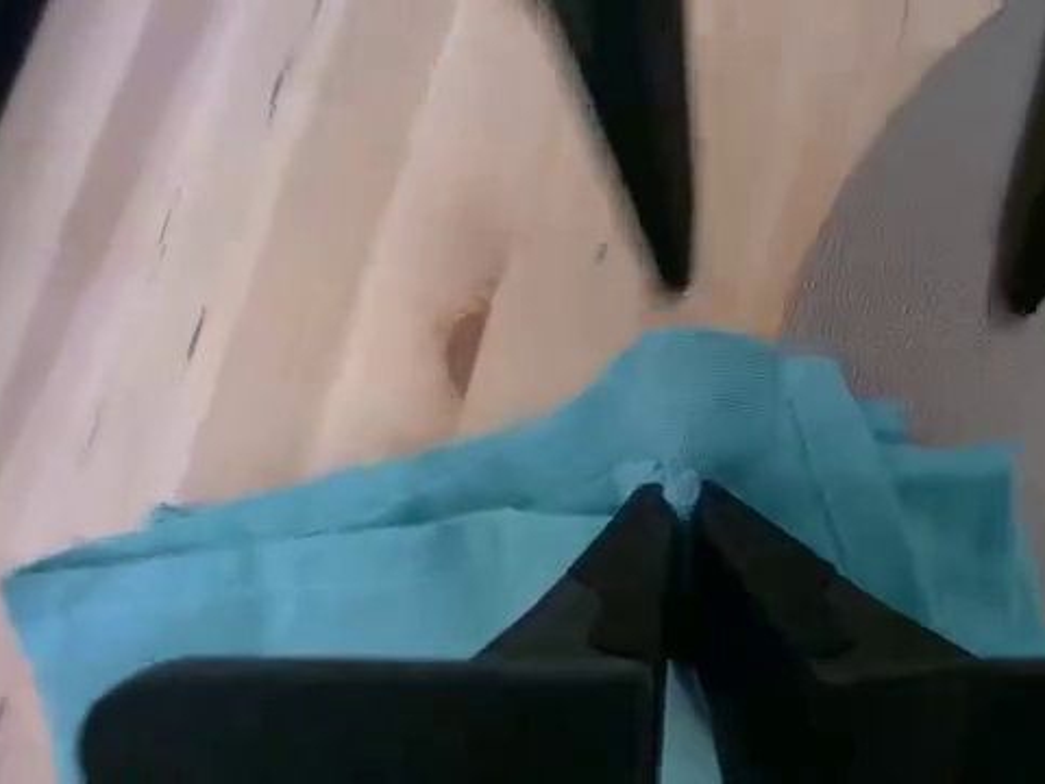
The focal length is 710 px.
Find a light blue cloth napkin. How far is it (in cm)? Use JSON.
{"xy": [499, 543], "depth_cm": 16.8}
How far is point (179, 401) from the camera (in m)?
0.230
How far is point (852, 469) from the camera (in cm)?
15.4
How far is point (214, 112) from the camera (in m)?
0.252
